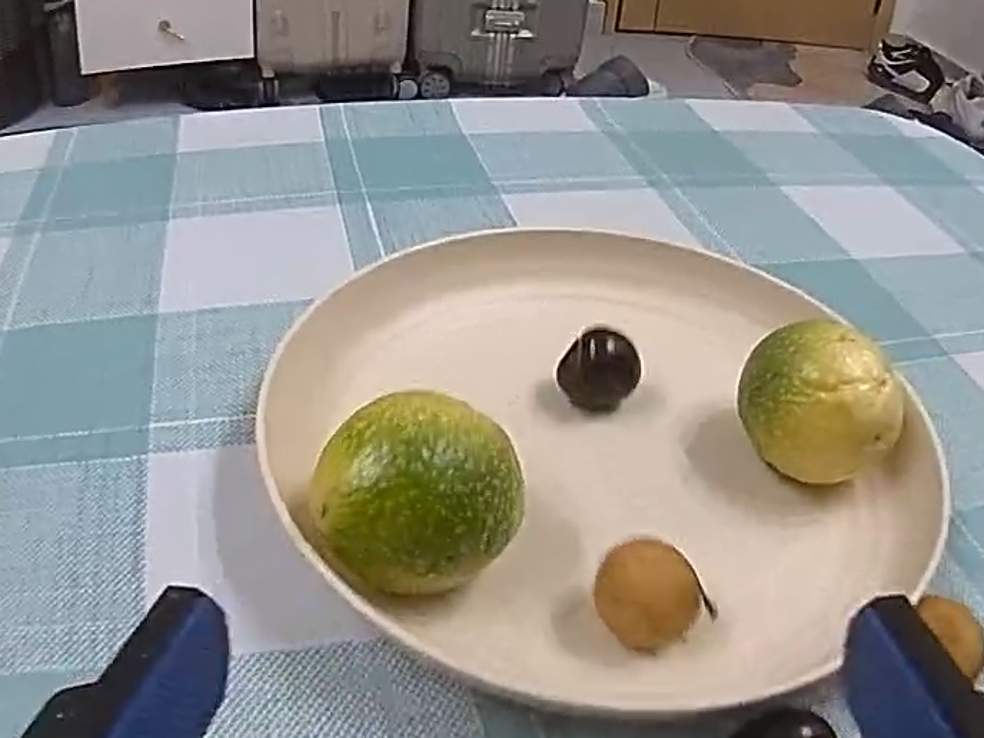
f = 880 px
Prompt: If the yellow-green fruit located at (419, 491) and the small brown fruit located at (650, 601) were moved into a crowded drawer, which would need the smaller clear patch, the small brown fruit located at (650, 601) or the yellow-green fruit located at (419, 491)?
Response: The small brown fruit.

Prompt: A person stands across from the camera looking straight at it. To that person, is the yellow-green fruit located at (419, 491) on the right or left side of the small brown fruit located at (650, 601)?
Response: Right.

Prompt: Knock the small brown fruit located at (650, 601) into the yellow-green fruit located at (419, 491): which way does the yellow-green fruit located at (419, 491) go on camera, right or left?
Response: Left.

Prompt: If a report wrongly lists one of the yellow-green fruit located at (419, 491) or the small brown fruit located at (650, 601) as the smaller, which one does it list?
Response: The yellow-green fruit.

